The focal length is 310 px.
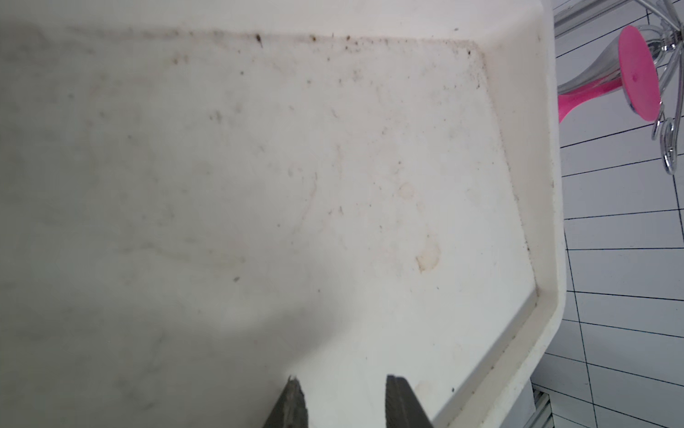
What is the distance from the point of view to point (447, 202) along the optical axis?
0.153 m

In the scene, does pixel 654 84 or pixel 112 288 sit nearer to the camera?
pixel 112 288

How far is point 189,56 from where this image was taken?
8.3 centimetres

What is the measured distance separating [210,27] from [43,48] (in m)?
0.037

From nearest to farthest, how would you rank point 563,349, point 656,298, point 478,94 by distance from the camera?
point 478,94 → point 656,298 → point 563,349

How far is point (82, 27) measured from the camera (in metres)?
0.069

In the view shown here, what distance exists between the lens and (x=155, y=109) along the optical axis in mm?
77

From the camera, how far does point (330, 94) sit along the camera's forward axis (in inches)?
4.42

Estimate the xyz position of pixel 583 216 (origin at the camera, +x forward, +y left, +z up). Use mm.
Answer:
(594, -461, -4)

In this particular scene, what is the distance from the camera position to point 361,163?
0.394 feet

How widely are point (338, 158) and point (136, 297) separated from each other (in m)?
0.073

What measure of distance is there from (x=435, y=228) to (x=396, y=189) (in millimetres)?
30

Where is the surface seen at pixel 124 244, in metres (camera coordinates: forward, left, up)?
(0.072, 0.051, -0.007)

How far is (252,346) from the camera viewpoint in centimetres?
8.8

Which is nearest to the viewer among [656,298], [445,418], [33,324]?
[33,324]

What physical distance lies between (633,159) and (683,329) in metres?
0.276

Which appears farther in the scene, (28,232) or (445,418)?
(445,418)

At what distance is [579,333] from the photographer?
62.8 centimetres

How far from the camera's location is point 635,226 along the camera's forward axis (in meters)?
0.539

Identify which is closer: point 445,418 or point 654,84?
point 445,418

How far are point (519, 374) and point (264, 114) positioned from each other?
17.3cm

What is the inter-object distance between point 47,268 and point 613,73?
0.378 meters

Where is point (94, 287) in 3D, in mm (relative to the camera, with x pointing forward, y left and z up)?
(68, 55, -15)
